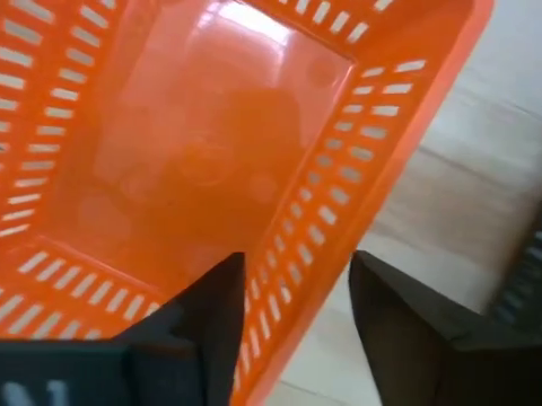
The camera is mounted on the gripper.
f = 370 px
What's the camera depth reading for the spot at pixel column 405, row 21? 4.5 inches
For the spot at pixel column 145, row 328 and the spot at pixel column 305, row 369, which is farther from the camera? The spot at pixel column 305, row 369
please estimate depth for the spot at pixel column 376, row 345 3.4 inches
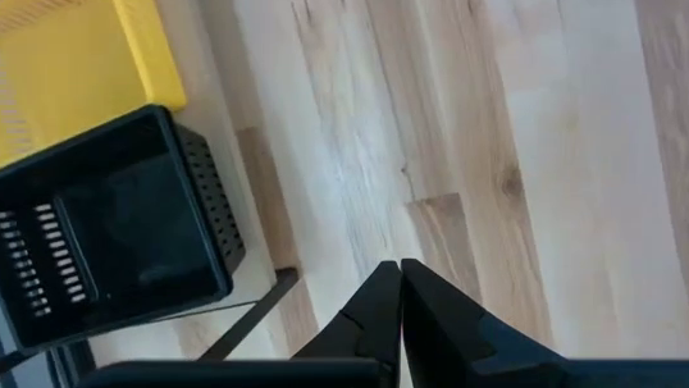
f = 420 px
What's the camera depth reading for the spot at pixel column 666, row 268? 10.7 inches
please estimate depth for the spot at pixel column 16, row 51 11.9 inches
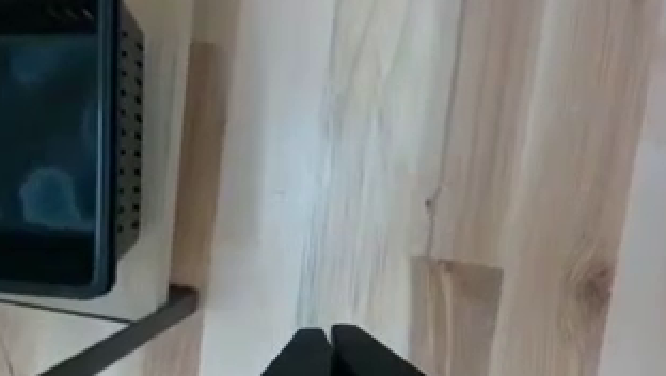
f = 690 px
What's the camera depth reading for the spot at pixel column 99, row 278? 8.7 inches
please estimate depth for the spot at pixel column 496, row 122 12.0 inches
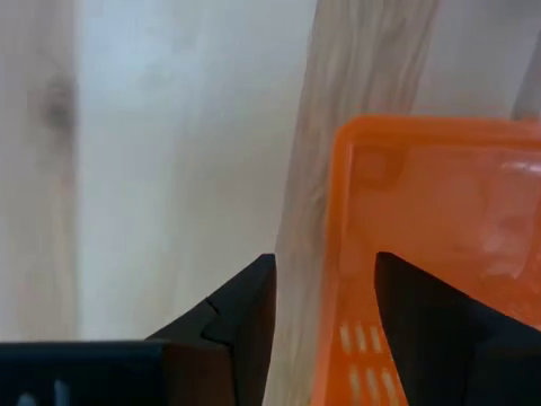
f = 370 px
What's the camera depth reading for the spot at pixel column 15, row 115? 6.0 inches
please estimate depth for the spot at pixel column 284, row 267 6.8 inches
